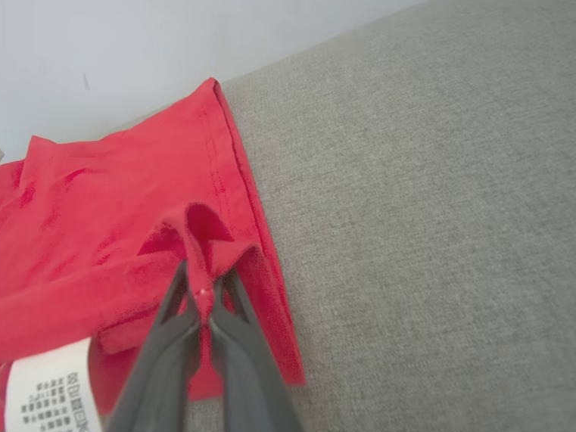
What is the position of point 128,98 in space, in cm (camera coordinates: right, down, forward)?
(-20.1, -14.9, 45.6)

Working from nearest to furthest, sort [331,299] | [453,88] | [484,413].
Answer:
[484,413]
[331,299]
[453,88]

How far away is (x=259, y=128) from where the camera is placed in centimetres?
27.6

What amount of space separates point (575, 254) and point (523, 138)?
71mm

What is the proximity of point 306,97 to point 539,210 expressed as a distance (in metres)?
0.170

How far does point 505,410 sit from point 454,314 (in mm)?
36

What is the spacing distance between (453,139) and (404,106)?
0.145 feet

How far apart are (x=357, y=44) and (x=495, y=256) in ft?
0.743

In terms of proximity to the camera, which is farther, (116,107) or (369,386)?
(116,107)

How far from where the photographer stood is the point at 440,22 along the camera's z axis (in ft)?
1.037

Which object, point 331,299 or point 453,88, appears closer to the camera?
point 331,299

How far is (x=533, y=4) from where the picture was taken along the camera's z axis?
0.301 metres

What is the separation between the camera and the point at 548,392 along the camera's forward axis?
0.415 ft

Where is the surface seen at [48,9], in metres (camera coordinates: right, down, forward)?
(-0.255, -0.224, 0.376)

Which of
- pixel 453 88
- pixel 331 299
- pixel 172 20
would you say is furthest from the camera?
pixel 172 20

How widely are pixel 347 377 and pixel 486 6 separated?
1.001 ft

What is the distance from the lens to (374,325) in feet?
0.502

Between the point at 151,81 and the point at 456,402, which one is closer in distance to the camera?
the point at 456,402

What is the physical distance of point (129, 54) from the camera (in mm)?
423

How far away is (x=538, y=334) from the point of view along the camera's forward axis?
0.139m

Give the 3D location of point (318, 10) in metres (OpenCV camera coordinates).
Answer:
(0.029, -0.220, 0.432)

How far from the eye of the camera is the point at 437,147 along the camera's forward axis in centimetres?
21.4

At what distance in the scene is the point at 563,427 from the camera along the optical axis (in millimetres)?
119
